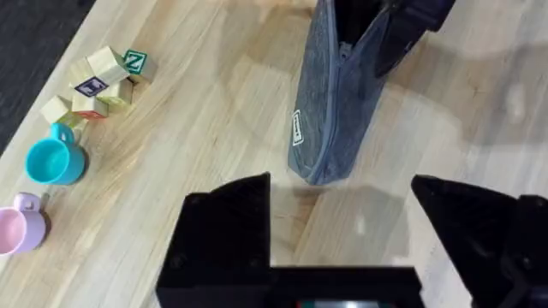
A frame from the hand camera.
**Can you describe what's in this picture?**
A light wooden surface holds a pile of wooden letter blocks, a turquoise cup and a pink cup, with a blue-grey zippered fabric pouch at the top next to a dark gripper-like object and black gripper fingers in the foreground.

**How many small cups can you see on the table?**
Two cups

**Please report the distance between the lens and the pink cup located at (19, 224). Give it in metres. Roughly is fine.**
0.36 m

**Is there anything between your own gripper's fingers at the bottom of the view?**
No, the black fingers at the bottom are open with nothing between them but the view of the table.

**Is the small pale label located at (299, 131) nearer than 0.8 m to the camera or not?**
yes

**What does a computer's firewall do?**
Filters network traffic to block unwanted connections

